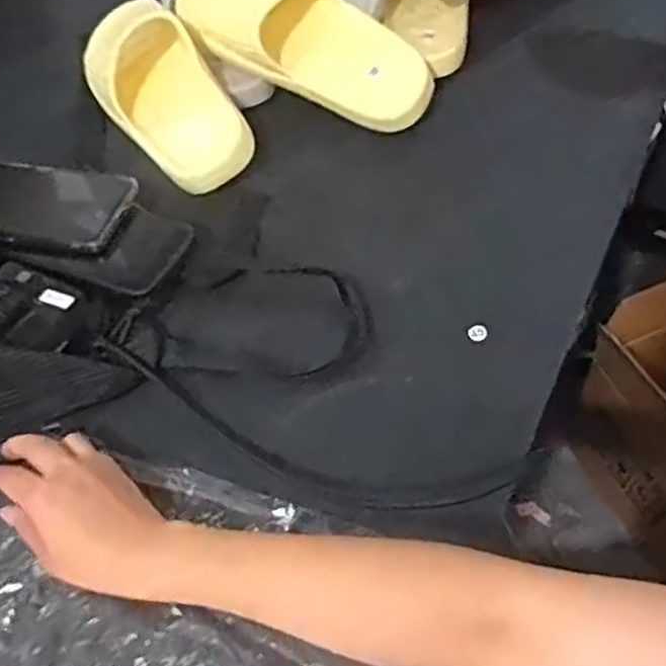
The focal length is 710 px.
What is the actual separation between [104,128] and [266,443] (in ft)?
1.300

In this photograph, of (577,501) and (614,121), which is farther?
(577,501)

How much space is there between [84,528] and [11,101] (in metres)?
0.497

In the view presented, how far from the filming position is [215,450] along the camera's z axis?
0.499 m

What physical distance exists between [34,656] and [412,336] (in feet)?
1.052

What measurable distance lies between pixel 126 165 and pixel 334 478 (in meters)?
0.372

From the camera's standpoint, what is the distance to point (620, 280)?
1.448 metres

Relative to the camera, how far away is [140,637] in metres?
0.438

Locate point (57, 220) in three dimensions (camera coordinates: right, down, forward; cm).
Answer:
(-22.4, -9.2, 62.0)

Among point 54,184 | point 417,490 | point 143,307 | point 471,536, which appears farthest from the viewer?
point 471,536

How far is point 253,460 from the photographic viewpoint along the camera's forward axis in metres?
0.489

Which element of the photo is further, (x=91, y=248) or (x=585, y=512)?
(x=585, y=512)

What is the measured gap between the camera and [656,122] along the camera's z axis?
64.6 cm

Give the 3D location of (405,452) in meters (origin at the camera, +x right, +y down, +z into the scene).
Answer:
(0.050, 0.081, 0.476)

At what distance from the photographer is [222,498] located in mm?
475

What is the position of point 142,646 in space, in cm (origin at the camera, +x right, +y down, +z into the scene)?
(-11.2, 18.8, 43.4)

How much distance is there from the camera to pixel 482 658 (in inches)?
13.96

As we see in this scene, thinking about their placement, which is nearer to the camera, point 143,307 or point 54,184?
point 143,307

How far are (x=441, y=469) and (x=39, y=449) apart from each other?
260 mm

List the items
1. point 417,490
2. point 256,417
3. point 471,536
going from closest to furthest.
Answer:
point 417,490 < point 256,417 < point 471,536

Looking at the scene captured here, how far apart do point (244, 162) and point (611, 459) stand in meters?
0.820

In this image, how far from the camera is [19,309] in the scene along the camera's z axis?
0.545 metres

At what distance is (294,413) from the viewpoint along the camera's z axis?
51.4 centimetres
